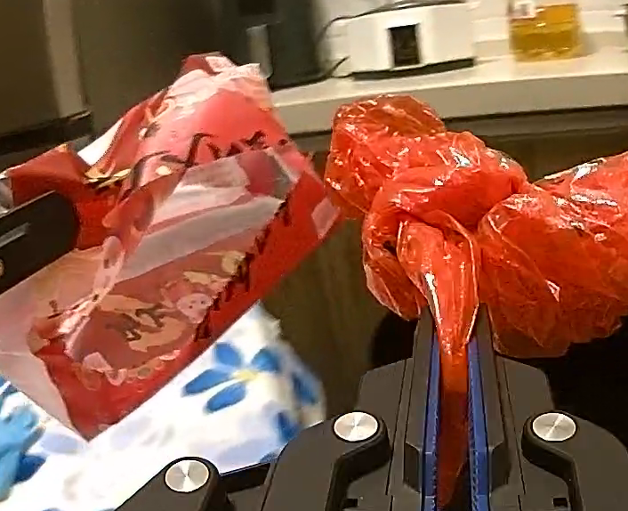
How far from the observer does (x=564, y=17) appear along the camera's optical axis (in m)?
0.941

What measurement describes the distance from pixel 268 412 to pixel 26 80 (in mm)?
826

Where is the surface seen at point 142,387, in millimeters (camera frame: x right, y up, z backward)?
(-56, -42, -164)

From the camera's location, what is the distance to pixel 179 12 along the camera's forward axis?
119.3cm

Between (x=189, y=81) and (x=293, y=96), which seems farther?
(x=293, y=96)

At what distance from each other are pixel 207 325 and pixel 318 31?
3.839ft

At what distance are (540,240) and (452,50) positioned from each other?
99.1cm

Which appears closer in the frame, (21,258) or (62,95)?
(21,258)

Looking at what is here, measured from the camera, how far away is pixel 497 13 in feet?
3.818

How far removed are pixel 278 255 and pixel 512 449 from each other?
122 millimetres

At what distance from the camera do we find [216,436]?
0.388m

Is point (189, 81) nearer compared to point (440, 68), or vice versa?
point (189, 81)

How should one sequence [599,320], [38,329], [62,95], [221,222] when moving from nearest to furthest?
1. [599,320]
2. [38,329]
3. [221,222]
4. [62,95]

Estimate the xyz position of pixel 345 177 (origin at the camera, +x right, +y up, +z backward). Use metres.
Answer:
(0.010, 0.024, -0.166)

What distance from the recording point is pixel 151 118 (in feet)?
0.579

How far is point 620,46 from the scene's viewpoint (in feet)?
3.529

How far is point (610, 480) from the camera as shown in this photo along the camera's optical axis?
6.2 cm

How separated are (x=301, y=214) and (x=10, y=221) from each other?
10.1 cm

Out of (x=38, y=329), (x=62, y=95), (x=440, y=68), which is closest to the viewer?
(x=38, y=329)

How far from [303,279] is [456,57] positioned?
53.2 centimetres

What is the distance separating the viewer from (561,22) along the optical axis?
3.104ft

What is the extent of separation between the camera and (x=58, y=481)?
33.9cm

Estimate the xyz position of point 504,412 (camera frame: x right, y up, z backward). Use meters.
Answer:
(0.031, -0.027, -0.085)
